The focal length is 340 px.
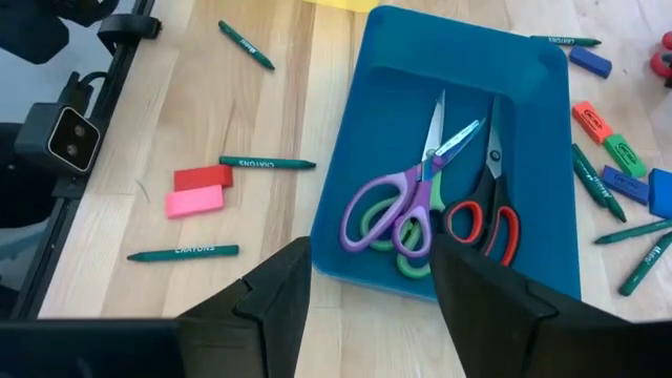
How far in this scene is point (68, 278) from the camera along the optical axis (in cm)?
26.5

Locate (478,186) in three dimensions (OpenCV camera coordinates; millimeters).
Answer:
(127, -4, 310)

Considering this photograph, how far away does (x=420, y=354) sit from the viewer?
263 millimetres

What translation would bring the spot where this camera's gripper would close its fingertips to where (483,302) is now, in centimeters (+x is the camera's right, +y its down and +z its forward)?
(2.1, 0.6, -3.4)

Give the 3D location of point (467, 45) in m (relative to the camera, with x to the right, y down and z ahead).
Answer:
(0.125, -0.141, 0.328)

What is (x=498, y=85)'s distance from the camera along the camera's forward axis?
35.8 centimetres

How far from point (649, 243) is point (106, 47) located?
0.575 metres

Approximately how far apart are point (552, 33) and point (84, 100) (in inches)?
20.16

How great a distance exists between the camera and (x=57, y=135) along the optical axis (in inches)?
10.26

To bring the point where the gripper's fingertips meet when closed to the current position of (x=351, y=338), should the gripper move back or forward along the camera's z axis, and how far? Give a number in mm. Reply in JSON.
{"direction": "forward", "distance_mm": 155}

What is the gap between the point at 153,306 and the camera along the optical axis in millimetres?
262

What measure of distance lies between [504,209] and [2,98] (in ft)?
1.616

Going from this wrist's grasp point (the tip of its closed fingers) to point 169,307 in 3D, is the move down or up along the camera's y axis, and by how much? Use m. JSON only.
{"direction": "down", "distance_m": 0.072}

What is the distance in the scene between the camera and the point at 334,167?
0.854 feet

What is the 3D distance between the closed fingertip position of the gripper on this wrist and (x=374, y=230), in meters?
0.159

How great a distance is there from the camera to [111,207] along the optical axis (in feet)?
0.951

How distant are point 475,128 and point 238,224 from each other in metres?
0.246

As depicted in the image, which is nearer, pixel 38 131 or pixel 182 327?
pixel 182 327

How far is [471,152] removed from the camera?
13.17 inches

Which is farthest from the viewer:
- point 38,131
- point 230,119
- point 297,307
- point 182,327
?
point 230,119

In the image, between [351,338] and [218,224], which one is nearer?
[351,338]

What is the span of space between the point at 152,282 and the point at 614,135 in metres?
0.460

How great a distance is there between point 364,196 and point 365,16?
0.759ft

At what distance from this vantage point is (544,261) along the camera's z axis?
263 mm

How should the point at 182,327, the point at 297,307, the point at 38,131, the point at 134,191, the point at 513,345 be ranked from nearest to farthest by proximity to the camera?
the point at 182,327 → the point at 513,345 → the point at 297,307 → the point at 38,131 → the point at 134,191

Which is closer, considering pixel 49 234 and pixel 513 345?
pixel 513 345

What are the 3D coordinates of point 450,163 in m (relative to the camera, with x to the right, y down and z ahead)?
(0.108, -0.027, 0.327)
